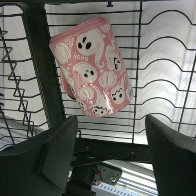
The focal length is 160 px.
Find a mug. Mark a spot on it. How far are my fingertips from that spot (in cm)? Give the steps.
Where the fingertips would meet: at (111, 118), depth ~ 14.9 cm
Mug: at (93, 69), depth ~ 19.1 cm
Forward = object depth - fingertip depth = 19.1 - 14.9 = 4.2 cm
Right of the fingertips ~ -2.0 cm
Down from the fingertips ~ -5.3 cm
Total distance = sqrt(forward**2 + right**2 + down**2) = sqrt(4.2**2 + (-2.0)**2 + (-5.3)**2) = 7.1 cm
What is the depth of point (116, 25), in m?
0.243
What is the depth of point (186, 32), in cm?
23.4
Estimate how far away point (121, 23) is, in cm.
24.1
